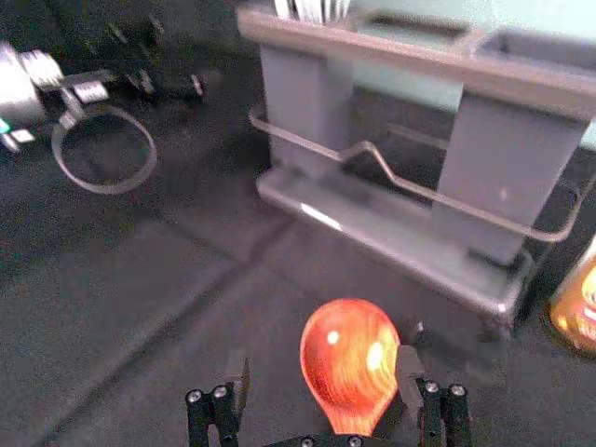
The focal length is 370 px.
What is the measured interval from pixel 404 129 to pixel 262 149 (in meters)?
0.18

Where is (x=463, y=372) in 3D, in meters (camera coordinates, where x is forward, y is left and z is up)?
(0.235, -0.107, -0.096)

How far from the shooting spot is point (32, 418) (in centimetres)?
22.5

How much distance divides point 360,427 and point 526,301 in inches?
6.32

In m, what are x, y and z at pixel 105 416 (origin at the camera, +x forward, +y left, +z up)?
(0.224, 0.118, -0.119)

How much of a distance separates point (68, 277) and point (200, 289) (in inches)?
4.51

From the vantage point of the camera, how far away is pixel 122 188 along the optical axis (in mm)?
387

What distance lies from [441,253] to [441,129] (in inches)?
8.75

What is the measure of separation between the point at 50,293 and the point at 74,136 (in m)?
0.26

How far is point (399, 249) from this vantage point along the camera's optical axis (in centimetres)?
30.3

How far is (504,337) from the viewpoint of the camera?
250 mm

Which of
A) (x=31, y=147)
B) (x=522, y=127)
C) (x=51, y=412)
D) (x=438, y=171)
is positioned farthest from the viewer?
(x=31, y=147)

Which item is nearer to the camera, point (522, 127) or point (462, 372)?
point (522, 127)

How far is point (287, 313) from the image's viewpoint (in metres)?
0.27

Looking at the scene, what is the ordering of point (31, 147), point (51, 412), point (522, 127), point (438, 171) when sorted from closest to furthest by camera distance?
point (522, 127), point (51, 412), point (438, 171), point (31, 147)

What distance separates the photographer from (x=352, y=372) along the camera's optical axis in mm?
222

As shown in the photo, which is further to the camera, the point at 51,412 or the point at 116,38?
the point at 116,38

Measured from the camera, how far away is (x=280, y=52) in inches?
10.20

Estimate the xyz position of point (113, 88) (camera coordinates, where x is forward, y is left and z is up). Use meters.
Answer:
(0.332, 0.168, 0.124)

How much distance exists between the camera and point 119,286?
11.62 inches

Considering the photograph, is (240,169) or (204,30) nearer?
(240,169)

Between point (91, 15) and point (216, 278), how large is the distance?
665 millimetres

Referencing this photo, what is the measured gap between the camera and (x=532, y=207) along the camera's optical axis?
207 mm
